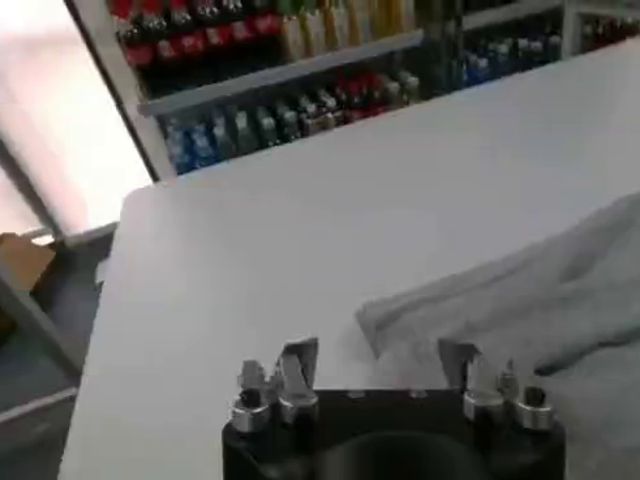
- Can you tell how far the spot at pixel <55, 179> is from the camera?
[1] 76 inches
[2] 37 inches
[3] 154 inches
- 1
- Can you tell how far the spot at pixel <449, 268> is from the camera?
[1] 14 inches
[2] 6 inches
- 1
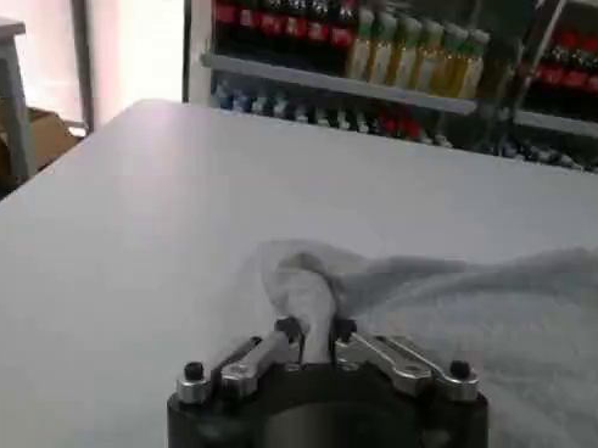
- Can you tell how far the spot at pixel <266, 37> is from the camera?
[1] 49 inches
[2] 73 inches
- 1
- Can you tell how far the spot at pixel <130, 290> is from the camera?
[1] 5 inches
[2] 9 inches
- 2
